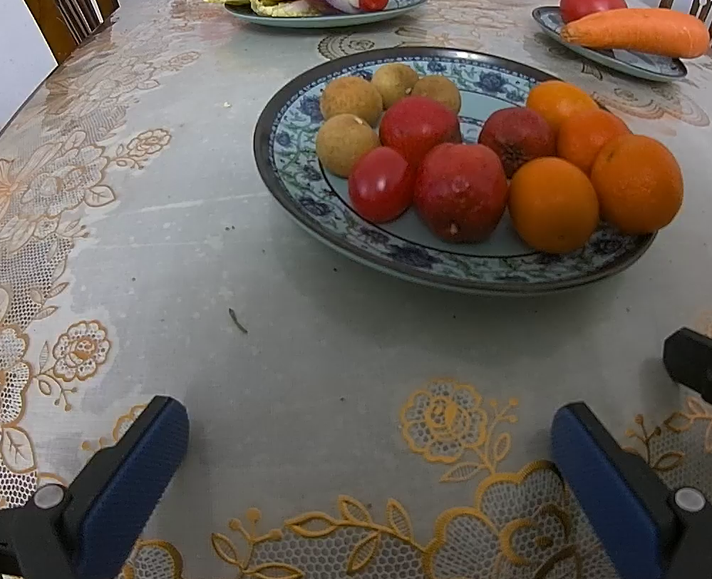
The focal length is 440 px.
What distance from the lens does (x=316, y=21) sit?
269 mm

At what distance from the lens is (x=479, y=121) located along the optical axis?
0.648ft

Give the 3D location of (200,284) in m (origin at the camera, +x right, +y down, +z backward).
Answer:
(-0.054, -0.001, -0.145)

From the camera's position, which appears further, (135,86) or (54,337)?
(135,86)

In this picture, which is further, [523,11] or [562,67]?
[523,11]

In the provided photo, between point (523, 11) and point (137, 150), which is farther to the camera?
point (523, 11)

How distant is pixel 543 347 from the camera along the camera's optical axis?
129mm

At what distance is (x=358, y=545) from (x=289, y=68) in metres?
0.26

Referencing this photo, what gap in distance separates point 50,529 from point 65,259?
0.437 ft

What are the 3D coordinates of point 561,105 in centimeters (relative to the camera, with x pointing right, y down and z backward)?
(8.8, -7.9, -16.1)

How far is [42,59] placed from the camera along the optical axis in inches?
35.90

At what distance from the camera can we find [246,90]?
231 mm

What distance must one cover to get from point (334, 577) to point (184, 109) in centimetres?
23.7

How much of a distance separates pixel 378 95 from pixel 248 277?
0.10 meters

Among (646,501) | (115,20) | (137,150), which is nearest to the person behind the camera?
(646,501)

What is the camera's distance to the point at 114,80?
10.30 inches

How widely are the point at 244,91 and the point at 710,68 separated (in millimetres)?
496

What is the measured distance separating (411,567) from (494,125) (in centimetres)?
15.2

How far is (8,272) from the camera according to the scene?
151mm

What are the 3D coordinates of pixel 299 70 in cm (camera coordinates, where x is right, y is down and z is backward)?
(-3.6, -13.6, -24.7)

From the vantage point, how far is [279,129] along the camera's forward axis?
175 mm

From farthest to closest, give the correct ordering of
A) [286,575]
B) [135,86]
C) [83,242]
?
[135,86] > [83,242] > [286,575]

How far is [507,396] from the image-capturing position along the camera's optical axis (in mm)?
119
